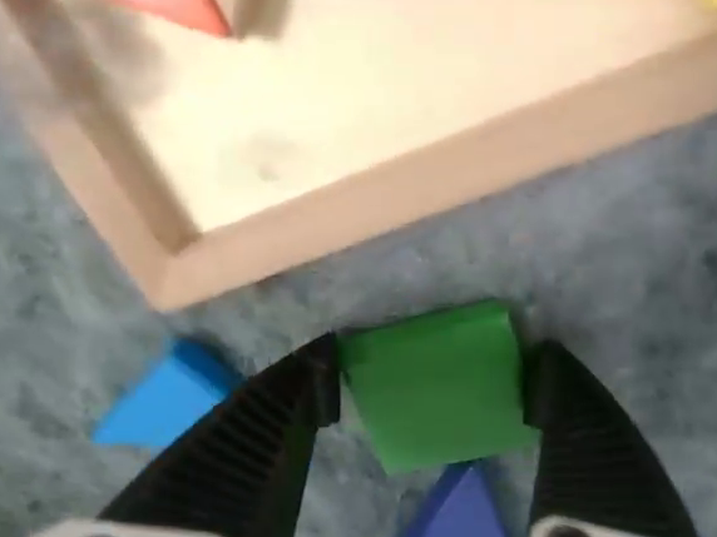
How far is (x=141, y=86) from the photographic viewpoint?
0.10m

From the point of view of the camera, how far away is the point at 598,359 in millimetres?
123

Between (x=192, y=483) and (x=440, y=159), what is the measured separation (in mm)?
63

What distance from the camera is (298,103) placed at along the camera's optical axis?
95mm

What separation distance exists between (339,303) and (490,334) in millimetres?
32

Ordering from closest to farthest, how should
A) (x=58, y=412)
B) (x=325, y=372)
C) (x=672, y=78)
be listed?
(x=672, y=78) < (x=325, y=372) < (x=58, y=412)

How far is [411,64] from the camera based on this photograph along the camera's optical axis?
90mm

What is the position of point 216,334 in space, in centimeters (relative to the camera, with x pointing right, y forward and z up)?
(-3.1, 12.5, -1.4)

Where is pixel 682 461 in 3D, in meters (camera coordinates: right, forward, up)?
(0.077, 0.135, -0.046)

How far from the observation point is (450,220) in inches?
4.30

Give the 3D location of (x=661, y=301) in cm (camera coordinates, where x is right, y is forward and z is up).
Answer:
(6.1, 11.4, -0.7)

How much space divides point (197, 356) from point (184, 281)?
21 mm

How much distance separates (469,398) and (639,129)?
6.0 centimetres

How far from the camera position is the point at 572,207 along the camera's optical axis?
10.6cm

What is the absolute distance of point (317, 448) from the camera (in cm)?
13.9

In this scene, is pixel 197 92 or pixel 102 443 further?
pixel 102 443

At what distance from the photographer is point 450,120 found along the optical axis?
94mm

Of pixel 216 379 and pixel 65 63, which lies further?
pixel 216 379

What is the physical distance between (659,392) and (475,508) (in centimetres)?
5.0

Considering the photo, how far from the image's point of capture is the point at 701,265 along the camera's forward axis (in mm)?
110

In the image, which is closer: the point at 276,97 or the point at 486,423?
the point at 276,97

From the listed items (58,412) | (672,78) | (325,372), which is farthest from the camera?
(58,412)

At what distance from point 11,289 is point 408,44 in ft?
0.31
